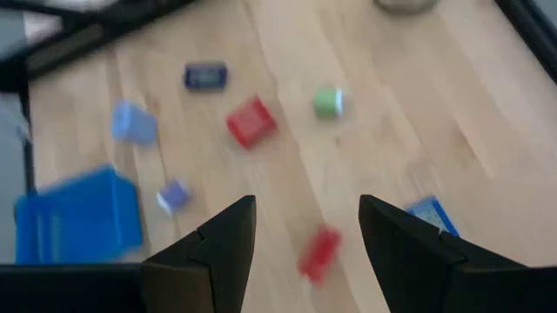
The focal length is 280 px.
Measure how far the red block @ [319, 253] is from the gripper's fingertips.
Estimated at 208 mm.
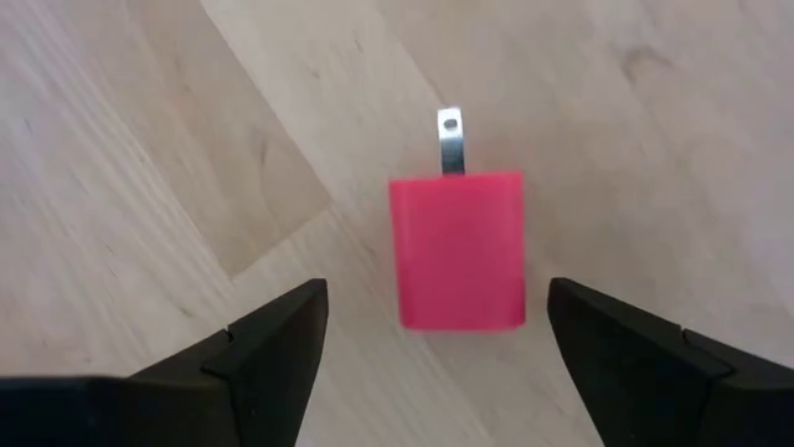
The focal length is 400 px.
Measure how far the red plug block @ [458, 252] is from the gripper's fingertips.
Estimated at 20 mm.
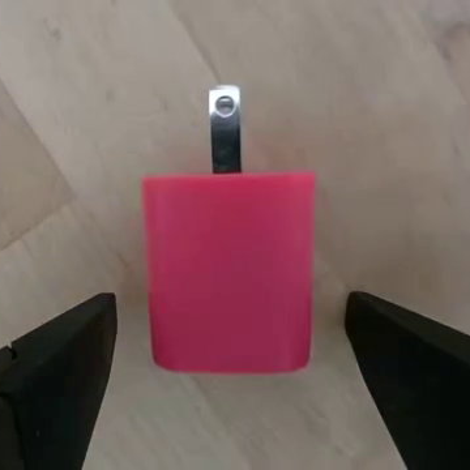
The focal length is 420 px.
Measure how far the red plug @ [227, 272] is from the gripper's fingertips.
Estimated at 38 mm.
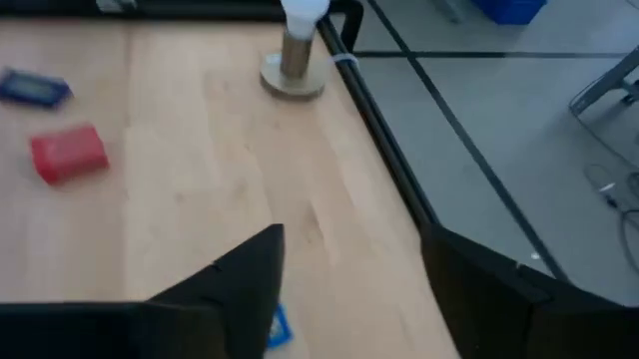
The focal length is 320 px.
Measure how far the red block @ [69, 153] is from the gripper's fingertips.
Estimated at 330 mm.
